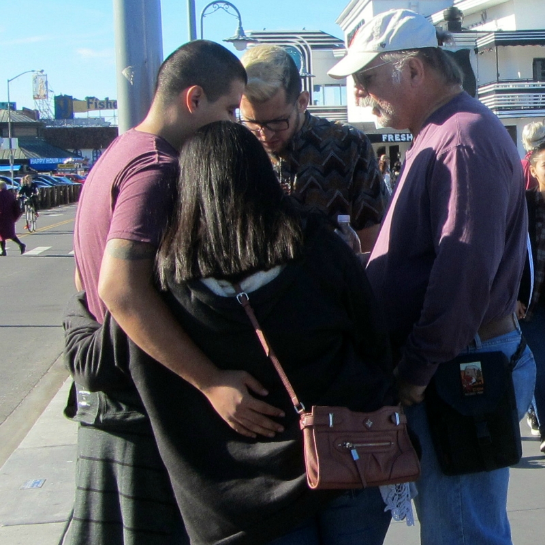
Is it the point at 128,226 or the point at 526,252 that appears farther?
the point at 526,252

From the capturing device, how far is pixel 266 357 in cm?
171

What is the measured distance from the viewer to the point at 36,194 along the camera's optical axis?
114ft

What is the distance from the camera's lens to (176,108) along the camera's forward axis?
2.06 metres

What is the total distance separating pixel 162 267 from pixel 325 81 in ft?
133

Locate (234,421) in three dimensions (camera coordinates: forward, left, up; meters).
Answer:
(1.73, 0.09, -0.35)

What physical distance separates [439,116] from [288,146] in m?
0.83

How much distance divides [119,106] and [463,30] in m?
33.5

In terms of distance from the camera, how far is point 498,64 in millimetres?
35000

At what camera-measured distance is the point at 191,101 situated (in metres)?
2.05

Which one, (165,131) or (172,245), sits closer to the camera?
(172,245)

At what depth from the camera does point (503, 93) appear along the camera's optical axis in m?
33.9

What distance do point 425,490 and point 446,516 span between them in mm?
91

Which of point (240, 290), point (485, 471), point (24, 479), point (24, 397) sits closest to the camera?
point (240, 290)

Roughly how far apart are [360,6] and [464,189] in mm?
37689

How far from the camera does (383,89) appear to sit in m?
2.17

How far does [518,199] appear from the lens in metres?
2.06

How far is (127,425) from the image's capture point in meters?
1.99

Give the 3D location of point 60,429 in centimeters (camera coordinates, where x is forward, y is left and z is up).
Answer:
(531, 153, -113)

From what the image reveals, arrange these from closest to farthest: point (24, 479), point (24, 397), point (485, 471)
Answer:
point (485, 471) < point (24, 479) < point (24, 397)

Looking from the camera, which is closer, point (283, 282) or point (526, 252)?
point (283, 282)

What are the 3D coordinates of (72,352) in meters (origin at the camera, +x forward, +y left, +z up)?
(1.98, 0.54, -0.22)

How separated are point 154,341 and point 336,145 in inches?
52.6
